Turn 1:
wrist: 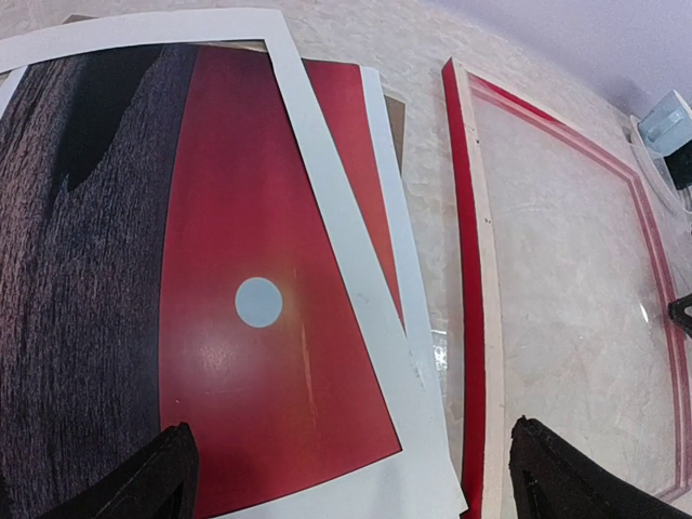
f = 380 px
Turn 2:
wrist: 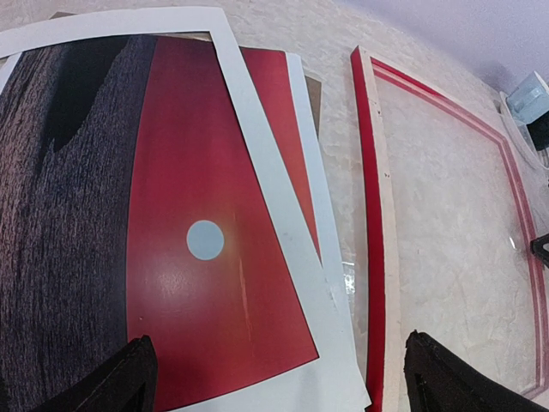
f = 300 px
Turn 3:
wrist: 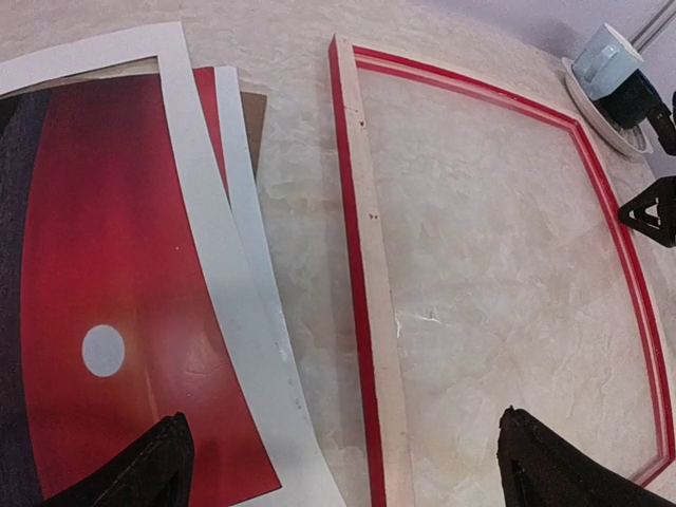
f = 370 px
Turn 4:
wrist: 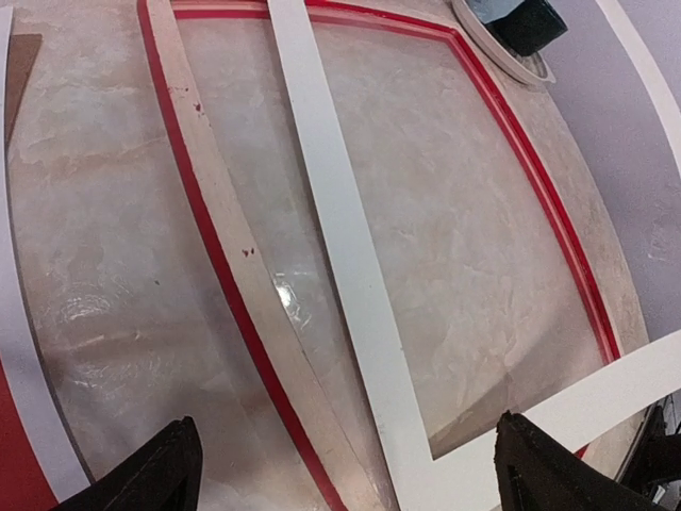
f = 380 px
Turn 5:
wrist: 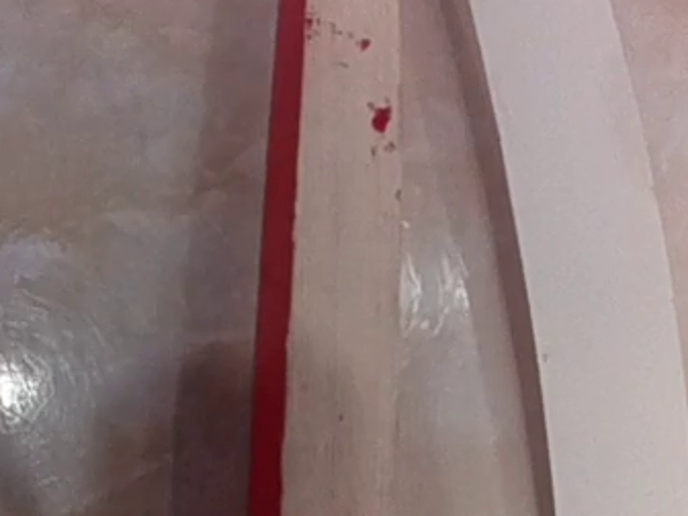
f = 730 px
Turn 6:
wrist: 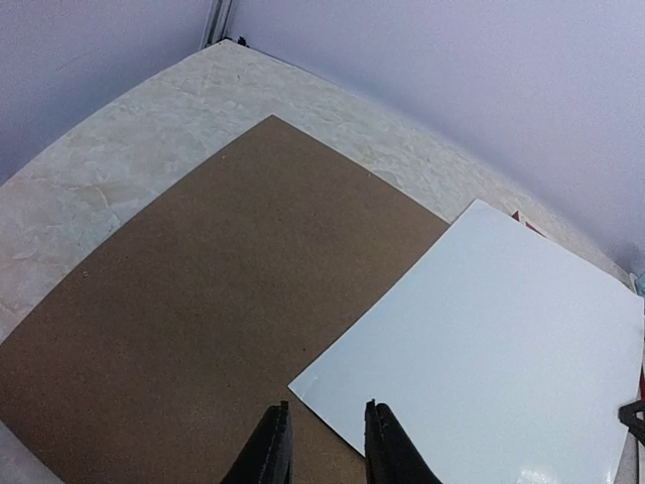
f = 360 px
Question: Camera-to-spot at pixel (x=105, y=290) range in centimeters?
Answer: I'd say 21.0 cm.

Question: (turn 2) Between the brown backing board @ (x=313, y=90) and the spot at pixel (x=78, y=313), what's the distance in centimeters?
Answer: About 27.4 cm apart.

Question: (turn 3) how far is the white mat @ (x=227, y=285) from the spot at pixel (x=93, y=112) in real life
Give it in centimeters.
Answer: Looks like 16.1 cm.

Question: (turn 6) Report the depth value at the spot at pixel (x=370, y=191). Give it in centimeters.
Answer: 38.9 cm.

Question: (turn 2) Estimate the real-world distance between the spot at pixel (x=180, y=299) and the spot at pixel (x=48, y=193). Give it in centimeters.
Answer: About 11.4 cm apart.

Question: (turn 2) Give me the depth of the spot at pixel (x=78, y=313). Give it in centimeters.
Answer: 14.3 cm from the camera.

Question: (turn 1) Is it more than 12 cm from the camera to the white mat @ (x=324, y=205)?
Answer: Yes

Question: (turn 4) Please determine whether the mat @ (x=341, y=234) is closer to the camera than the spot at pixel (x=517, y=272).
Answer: Yes

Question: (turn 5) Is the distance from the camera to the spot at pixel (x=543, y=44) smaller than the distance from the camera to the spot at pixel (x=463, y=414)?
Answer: No

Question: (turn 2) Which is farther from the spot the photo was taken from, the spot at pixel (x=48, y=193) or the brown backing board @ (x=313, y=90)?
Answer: The farther one is the brown backing board @ (x=313, y=90).

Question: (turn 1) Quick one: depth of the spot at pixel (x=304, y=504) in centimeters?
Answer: Looks like 15.5 cm.

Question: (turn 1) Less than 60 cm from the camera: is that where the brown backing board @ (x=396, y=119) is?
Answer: Yes

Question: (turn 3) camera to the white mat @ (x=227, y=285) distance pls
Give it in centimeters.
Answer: It's 19.0 cm away.

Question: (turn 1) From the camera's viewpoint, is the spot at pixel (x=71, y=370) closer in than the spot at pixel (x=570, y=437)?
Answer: Yes

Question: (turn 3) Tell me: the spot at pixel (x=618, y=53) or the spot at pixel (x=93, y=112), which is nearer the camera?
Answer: It looks like the spot at pixel (x=93, y=112) is nearer.

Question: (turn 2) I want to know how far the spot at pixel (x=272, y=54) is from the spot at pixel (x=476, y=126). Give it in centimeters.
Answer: I'd say 34.6 cm.

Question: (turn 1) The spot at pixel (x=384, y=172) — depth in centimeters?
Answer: I'd say 25.2 cm.

